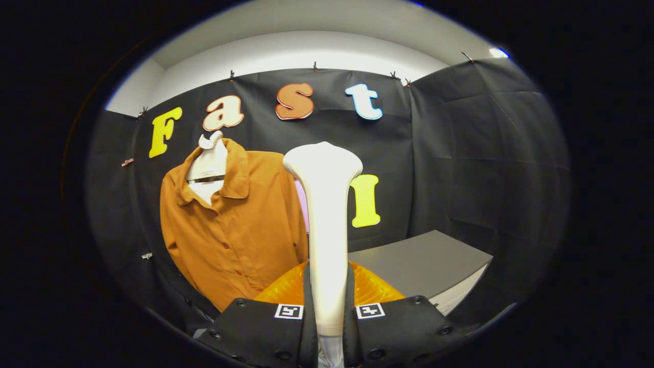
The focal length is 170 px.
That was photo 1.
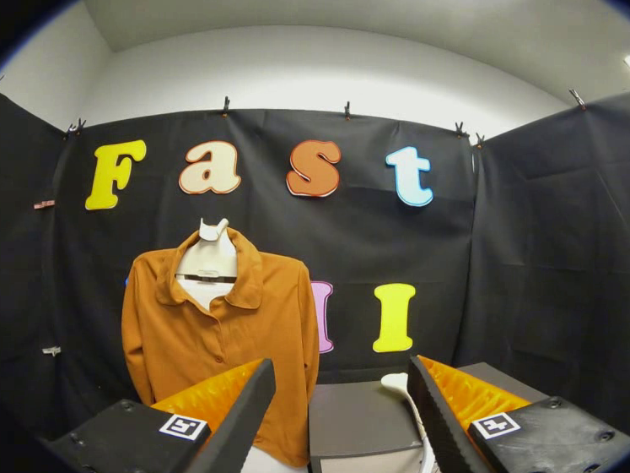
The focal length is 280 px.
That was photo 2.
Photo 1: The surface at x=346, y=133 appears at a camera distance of 0.794 m.
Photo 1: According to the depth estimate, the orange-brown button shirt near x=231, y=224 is 0.334 m from the camera.
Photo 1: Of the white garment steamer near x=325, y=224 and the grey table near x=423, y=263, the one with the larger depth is the grey table.
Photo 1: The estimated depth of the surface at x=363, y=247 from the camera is 0.887 m.
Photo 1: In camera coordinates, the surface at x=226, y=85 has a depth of 0.617 m.
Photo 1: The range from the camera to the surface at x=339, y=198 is 0.127 m.
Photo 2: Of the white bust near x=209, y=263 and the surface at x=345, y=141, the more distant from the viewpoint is the surface at x=345, y=141.
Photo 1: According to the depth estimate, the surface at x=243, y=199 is 0.340 m from the camera.
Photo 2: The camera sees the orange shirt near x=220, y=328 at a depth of 0.496 m.
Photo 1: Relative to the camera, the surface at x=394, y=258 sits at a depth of 0.437 m.
